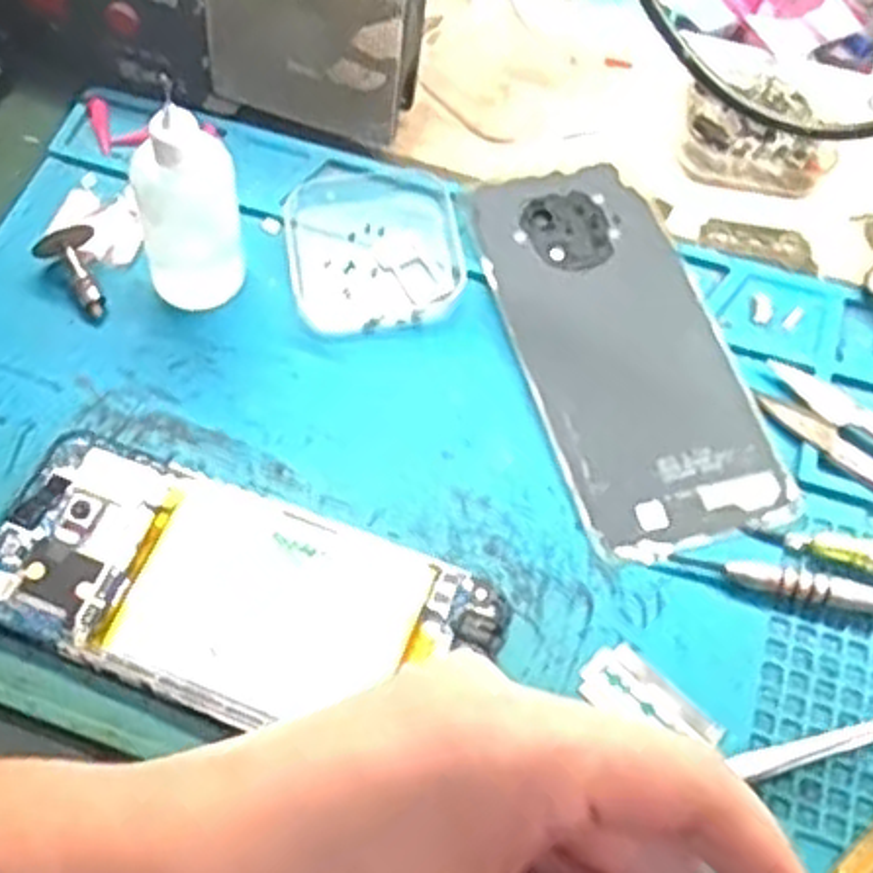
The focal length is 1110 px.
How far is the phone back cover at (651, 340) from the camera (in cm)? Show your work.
Opposite edges: (556, 174), (705, 542)
Actual size ≈ 14.4 cm
Size in pixels = √((705 - 556)² + (542 - 174)²) = 397 px
Depth = focal length · actual size / size in pixels = 1110 · 14.4 / 397 = 40.3 cm
